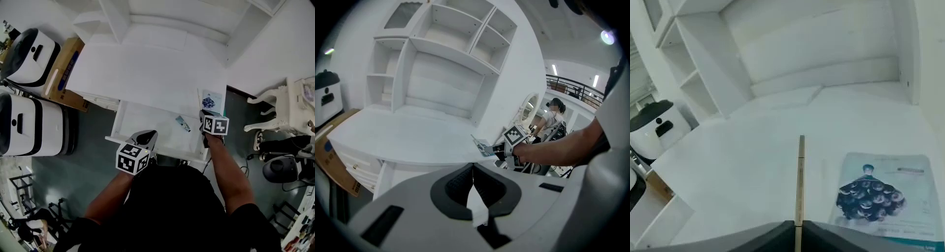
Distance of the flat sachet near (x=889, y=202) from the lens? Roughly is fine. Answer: ~5 inches
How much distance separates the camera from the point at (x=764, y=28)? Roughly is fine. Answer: ~23 inches
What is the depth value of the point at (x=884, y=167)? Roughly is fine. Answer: ~6 inches
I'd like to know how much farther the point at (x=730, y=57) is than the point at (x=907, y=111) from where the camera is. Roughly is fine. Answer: ~17 inches
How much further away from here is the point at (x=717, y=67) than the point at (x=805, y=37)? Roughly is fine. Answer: ~4 inches
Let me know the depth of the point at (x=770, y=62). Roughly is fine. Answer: ~26 inches
